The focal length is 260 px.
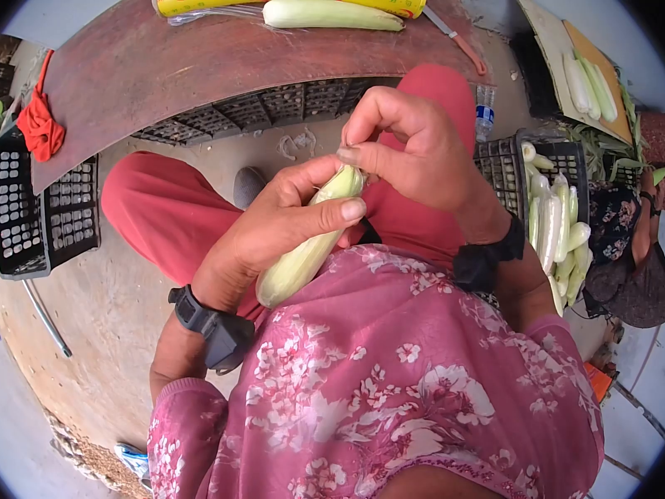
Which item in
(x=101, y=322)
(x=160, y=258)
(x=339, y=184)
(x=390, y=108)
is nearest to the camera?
(x=390, y=108)

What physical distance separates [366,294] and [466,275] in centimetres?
9.6

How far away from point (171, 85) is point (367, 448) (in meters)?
0.485

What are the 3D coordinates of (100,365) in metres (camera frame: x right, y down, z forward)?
(-1.011, 0.502, 0.673)

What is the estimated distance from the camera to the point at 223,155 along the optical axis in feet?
1.901

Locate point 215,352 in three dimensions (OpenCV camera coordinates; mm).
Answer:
(-109, 97, 207)

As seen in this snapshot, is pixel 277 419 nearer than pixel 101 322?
Yes

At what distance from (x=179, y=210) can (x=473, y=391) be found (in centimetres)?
33.7

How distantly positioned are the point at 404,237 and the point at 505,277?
6.19 inches

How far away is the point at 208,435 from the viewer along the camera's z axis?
0.153m

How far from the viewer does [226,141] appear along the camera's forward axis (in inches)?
22.54

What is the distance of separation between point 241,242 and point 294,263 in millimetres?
60

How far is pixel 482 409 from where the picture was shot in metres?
0.114

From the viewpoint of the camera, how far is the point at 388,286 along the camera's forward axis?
23.2cm

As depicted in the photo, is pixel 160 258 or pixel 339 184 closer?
pixel 339 184

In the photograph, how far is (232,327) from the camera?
202mm

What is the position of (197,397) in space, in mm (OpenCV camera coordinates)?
(-130, 143, 191)

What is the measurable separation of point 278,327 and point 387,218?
0.764ft

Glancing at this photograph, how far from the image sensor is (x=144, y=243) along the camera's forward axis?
24.9cm

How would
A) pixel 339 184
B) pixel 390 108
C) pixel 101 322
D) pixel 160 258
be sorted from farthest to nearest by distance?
1. pixel 101 322
2. pixel 160 258
3. pixel 339 184
4. pixel 390 108

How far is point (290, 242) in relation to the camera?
17.9cm

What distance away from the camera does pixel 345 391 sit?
14.4 cm

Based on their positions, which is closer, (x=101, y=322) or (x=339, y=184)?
(x=339, y=184)
